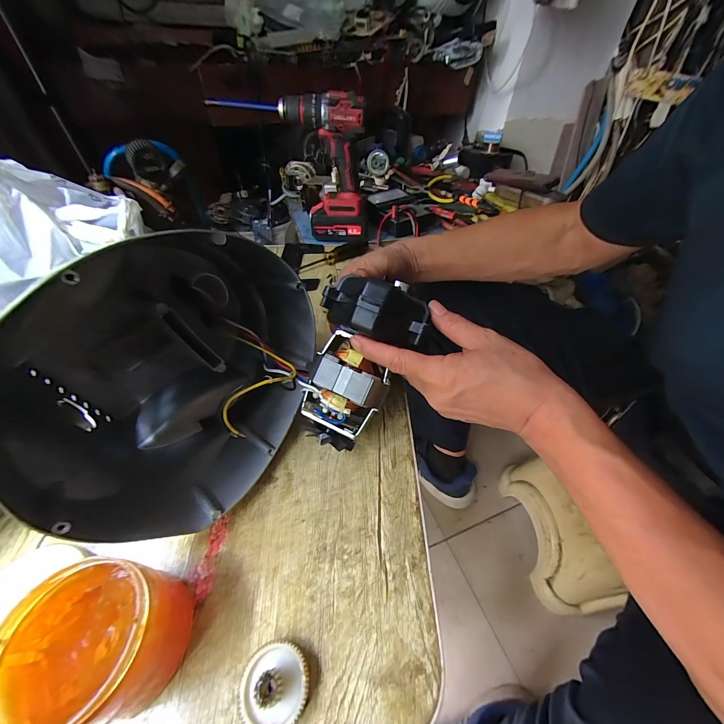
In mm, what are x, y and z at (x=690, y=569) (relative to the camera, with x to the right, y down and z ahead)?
(176, 111, 165)

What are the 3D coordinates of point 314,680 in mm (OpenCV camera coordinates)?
(-33, 224, 216)

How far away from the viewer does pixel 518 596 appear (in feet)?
2.060

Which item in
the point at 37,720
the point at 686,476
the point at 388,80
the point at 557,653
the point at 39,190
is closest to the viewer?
the point at 37,720

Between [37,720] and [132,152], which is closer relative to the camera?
[37,720]

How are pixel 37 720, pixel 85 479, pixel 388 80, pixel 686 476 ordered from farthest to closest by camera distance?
pixel 388 80
pixel 686 476
pixel 85 479
pixel 37 720

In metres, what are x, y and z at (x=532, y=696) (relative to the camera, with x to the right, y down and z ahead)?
(0.282, 0.556, 0.510)

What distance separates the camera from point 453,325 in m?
0.281

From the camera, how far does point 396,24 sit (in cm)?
91.8

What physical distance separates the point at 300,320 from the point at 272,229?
77.6 centimetres

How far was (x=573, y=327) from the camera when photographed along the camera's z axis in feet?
1.505

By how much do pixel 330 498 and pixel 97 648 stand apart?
0.592 feet

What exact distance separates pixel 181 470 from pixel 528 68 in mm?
1260

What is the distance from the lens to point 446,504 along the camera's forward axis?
0.736 meters

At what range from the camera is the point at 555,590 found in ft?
1.942

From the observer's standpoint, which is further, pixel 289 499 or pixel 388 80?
pixel 388 80

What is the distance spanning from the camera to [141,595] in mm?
191

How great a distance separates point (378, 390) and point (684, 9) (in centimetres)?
146.2

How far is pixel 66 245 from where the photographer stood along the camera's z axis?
41.7cm

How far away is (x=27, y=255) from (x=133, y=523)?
397 millimetres

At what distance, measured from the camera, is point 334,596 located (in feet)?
0.809

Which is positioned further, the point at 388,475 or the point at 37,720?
the point at 388,475

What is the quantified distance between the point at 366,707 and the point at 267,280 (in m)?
0.357
